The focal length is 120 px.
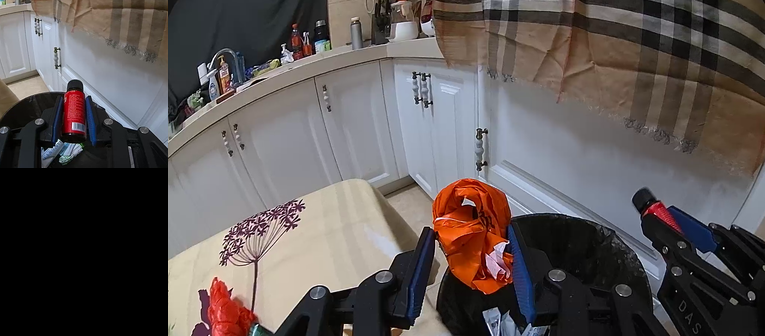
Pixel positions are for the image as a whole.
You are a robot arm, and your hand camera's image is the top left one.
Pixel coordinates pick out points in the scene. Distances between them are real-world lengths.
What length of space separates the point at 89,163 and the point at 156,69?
0.257m

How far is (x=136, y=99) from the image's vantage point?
284 millimetres

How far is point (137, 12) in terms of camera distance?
15.2cm

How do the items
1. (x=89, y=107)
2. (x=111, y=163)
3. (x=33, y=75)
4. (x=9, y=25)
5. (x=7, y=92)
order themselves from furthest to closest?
(x=33, y=75), (x=9, y=25), (x=7, y=92), (x=89, y=107), (x=111, y=163)

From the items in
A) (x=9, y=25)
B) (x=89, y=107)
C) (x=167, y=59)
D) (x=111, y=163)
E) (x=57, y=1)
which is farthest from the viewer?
(x=9, y=25)

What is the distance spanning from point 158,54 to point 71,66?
391mm

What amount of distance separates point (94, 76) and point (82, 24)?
0.189m

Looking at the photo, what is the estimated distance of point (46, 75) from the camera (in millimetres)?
930

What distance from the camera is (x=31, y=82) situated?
1194mm

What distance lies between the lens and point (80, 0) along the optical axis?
0.744 feet

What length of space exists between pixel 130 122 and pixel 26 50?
3.595 ft

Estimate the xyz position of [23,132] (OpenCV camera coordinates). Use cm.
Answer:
(-3.9, 3.3, 6.6)

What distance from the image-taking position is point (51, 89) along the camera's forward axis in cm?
93.7

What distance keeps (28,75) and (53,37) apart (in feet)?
2.721

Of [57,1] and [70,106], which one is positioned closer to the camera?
[70,106]

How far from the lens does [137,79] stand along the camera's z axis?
263 millimetres

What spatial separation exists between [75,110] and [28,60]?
1.186 m

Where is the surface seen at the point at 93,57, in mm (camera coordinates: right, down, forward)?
(30, -84, 370)

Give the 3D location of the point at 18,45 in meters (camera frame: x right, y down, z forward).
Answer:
(-0.621, -0.354, 0.958)

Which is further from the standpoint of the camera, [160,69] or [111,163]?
[160,69]

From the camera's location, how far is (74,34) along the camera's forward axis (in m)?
0.408

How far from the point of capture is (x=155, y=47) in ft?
0.525

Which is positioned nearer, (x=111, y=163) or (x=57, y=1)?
(x=111, y=163)
